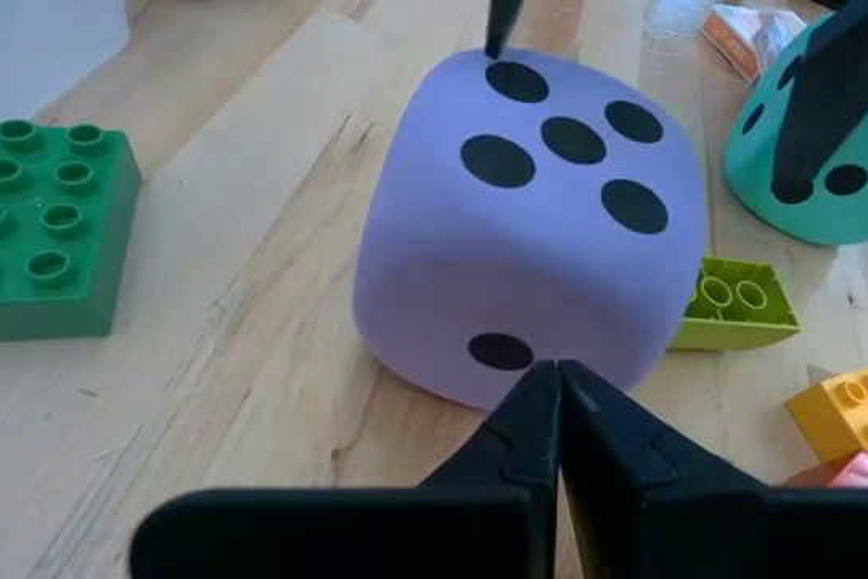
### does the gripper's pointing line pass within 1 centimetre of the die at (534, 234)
No

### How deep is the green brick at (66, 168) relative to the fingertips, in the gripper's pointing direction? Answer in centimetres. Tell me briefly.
I'd say 5 centimetres.

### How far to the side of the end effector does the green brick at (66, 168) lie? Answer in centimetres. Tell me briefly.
14 centimetres left, approximately.

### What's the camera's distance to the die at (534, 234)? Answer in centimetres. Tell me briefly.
It's 11 centimetres away.

